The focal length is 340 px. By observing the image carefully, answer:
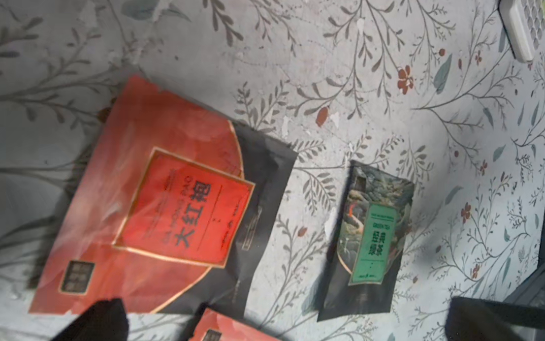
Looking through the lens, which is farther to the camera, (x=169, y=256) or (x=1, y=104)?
(x=169, y=256)

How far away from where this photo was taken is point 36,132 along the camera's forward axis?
0.358 ft

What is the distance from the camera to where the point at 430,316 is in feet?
1.027

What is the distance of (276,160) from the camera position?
166mm

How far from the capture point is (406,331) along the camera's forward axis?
0.290 meters

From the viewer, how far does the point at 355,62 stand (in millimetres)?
189

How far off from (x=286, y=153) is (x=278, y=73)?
0.037 meters

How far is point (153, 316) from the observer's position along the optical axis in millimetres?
150

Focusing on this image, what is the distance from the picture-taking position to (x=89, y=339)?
0.286 ft

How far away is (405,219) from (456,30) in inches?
5.52

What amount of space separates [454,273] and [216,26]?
30.6 centimetres

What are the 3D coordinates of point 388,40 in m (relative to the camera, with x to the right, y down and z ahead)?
(0.072, -0.076, 0.202)

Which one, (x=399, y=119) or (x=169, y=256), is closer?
(x=169, y=256)

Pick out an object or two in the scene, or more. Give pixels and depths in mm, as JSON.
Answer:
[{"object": "orange-red tea bag", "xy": [159, 208], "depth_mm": 136}, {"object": "table", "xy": [270, 3], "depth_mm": 147}]

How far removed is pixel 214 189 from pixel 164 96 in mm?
43

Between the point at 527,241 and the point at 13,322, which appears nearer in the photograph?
the point at 13,322

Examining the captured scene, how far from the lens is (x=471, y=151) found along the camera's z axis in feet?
0.988

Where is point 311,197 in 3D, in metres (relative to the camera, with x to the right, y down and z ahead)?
(0.022, 0.013, 0.192)
